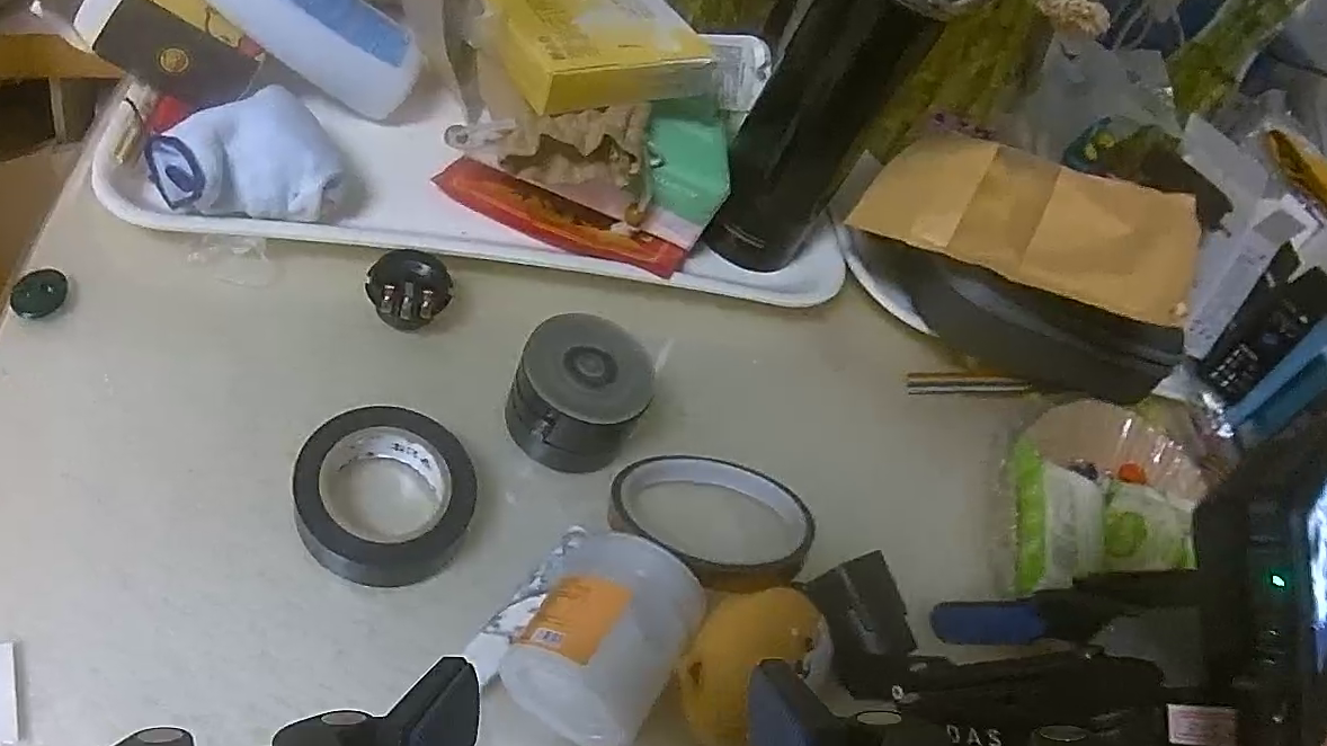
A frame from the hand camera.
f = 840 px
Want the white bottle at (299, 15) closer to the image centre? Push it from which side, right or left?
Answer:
Left.
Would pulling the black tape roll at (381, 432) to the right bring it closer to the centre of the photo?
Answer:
Yes.
